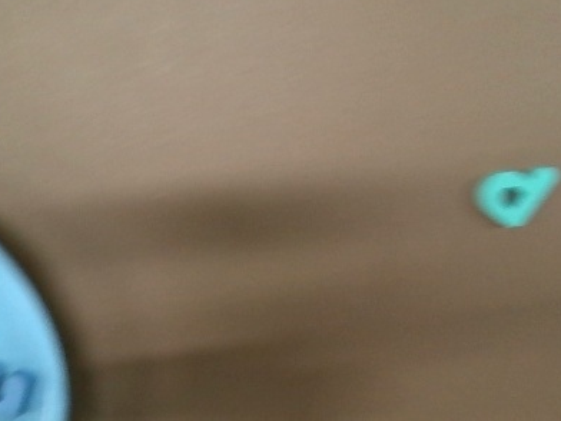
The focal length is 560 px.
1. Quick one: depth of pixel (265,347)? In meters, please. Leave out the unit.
0.266
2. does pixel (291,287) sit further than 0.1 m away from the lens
yes
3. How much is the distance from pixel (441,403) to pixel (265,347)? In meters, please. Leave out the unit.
0.097
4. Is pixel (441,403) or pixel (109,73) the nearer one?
pixel (109,73)
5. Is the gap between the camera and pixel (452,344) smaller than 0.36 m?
yes
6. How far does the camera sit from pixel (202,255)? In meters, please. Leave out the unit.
0.256
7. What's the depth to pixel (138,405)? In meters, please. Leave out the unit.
0.262
